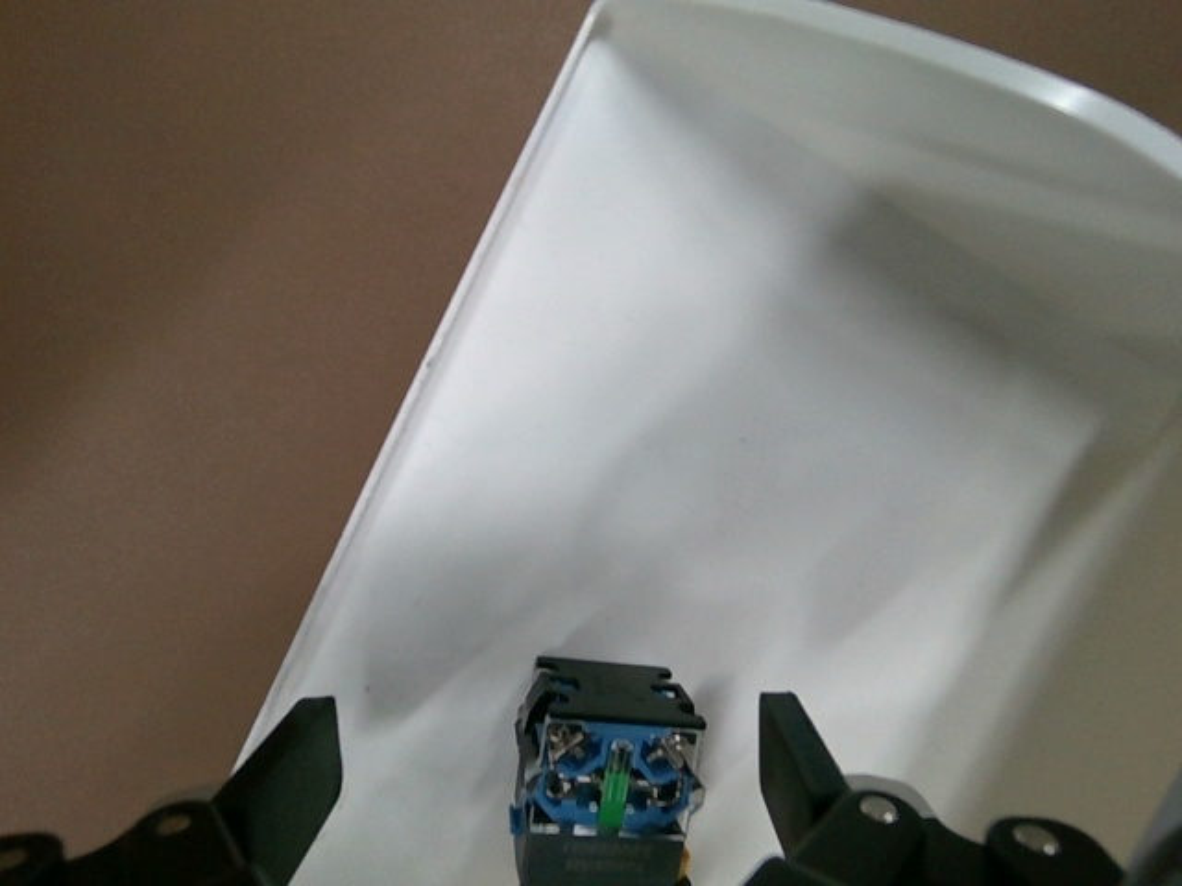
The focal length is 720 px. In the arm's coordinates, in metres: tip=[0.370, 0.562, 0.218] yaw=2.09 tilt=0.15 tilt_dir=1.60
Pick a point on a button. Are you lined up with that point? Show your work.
Button: pixel (608, 766)
Going straight down, the gripper lands at: (548, 705)
Offset right in the image ≈ 0.011 m
Offset up in the image ≈ -0.004 m
Image right, in the arm's axes = (cos(yaw), sin(yaw)) = (cos(2.09), sin(2.09)) = (-0.496, 0.868)
Image up, in the arm's axes = (-sin(yaw), cos(yaw)) = (-0.868, -0.496)
Move = offset right · image right + offset up · image up = 0.011 · (-0.496, 0.868) + (-0.004) · (-0.868, -0.496) = (-0.002, 0.012) m
New position = tip + move = (0.370, 0.562) + (-0.002, 0.012) = (0.368, 0.574) m
Distance to move = √((-0.002)² + 0.012²) = 0.012 m
Lined up (within 0.02 m)? 0.012 < 0.02, so yes
